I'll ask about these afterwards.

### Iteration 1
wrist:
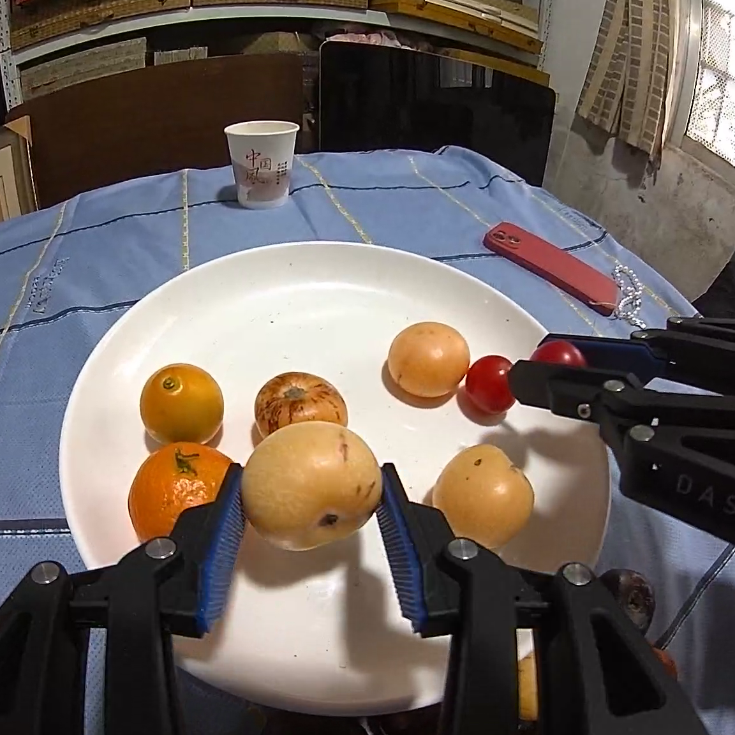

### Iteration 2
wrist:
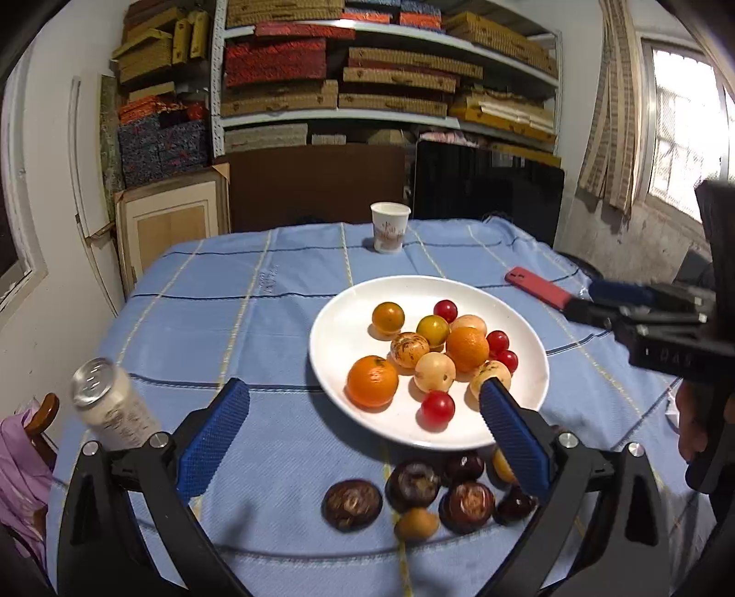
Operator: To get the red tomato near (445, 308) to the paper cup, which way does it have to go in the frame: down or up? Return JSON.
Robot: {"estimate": "up"}
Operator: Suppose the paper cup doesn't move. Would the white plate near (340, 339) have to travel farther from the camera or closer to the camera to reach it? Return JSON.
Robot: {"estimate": "farther"}
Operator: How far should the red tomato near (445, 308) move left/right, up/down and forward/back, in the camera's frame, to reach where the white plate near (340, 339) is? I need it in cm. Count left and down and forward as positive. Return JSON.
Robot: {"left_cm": 12.3, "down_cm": 3.3, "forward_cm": -2.7}
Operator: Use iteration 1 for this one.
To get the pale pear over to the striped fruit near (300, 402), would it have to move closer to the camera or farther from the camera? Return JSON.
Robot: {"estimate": "farther"}
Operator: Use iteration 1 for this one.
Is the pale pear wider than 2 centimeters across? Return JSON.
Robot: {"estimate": true}
